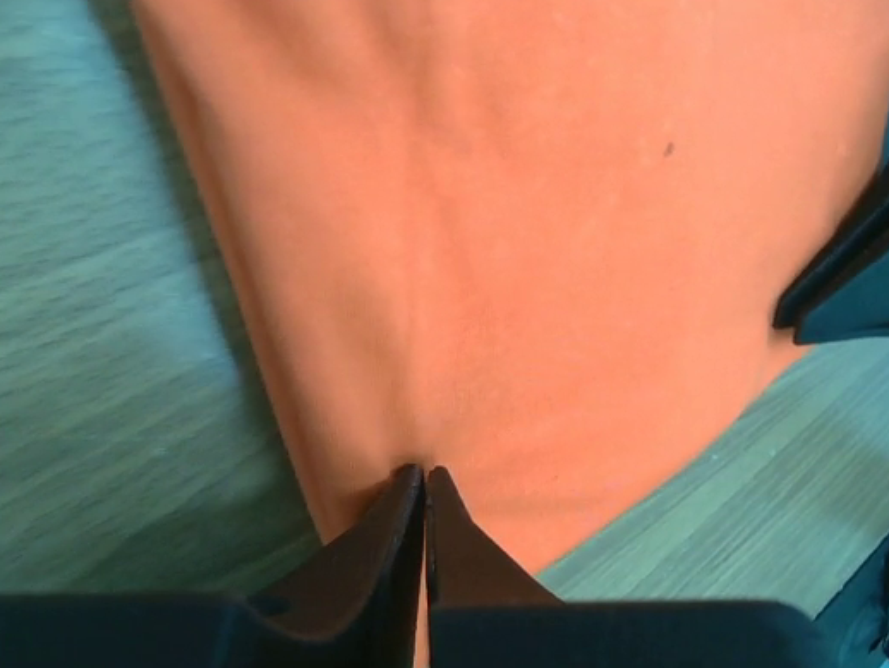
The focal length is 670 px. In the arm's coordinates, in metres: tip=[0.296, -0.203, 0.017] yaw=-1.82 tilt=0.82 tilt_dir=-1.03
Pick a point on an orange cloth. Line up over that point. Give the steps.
Orange cloth: at (519, 206)
Going straight down, the gripper lands at: (411, 473)
Error right in the image ≈ 0.026 m
Error up in the image ≈ 0.057 m
Image right, in the arm's axes = (cos(yaw), sin(yaw)) = (cos(-1.82), sin(-1.82)) = (-0.247, -0.969)
Image up, in the arm's axes = (-sin(yaw), cos(yaw)) = (0.969, -0.247)
Move = error right × image right + error up × image up = 0.026 × (-0.247, -0.969) + 0.057 × (0.969, -0.247) = (0.049, -0.039) m
New position = tip + move = (0.296, -0.203) + (0.049, -0.039) = (0.345, -0.242) m
Length of the move = √(0.049² + (-0.039)²) = 0.063 m
Lined up to begin with (within 0.02 m)? 0.063 ≥ 0.02, so no
